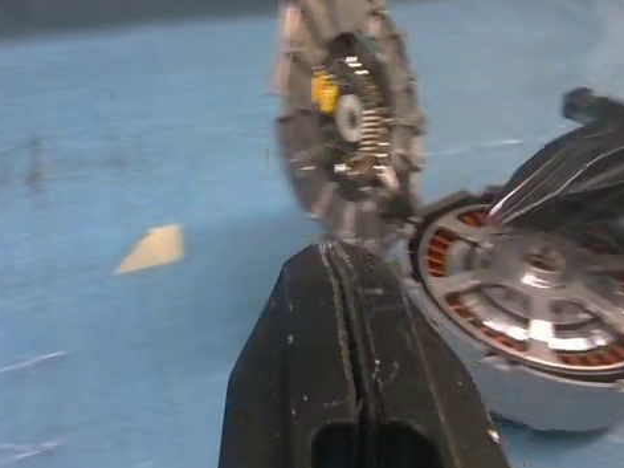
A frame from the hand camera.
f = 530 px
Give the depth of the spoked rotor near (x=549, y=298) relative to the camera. 7.1 inches
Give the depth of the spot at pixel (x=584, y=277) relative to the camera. 7.4 inches
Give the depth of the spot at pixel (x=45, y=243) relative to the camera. 8.6 inches
